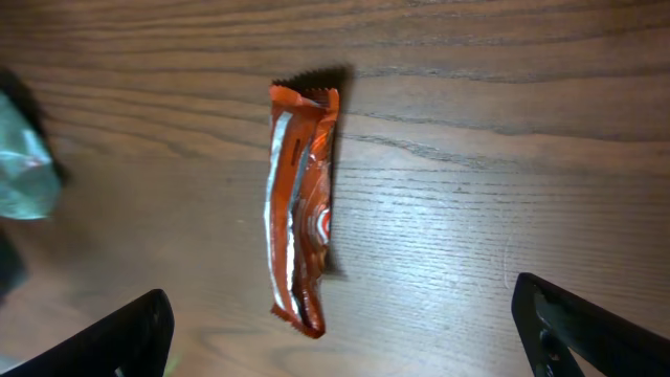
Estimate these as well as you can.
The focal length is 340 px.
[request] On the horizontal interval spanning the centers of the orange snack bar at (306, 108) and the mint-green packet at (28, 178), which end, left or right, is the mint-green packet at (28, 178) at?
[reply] left
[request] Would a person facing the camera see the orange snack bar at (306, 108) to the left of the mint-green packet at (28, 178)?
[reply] yes
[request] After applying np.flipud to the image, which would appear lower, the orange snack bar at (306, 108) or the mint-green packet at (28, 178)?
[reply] the orange snack bar
